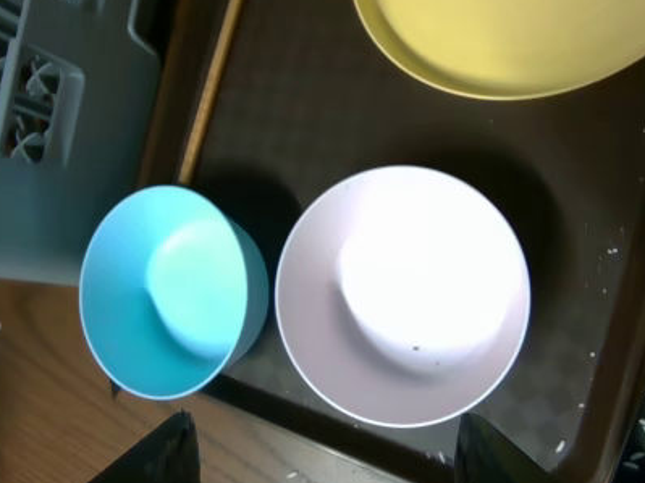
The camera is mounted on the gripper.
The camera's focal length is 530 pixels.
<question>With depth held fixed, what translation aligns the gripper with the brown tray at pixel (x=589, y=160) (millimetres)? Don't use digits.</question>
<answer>right one hundred thirty millimetres, then up twelve millimetres</answer>
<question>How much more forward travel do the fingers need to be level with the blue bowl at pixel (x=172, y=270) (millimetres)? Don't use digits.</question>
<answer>two hundred forty-one millimetres</answer>
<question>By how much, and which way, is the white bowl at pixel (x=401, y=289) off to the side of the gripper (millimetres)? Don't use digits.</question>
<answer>right forty-two millimetres</answer>
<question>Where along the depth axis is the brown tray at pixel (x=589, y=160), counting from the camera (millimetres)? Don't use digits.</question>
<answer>two hundred fifty-four millimetres</answer>
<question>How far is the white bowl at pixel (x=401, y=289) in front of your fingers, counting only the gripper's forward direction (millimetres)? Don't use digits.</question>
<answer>one hundred eighty millimetres</answer>
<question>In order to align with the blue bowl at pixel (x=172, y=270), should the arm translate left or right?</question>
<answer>left</answer>
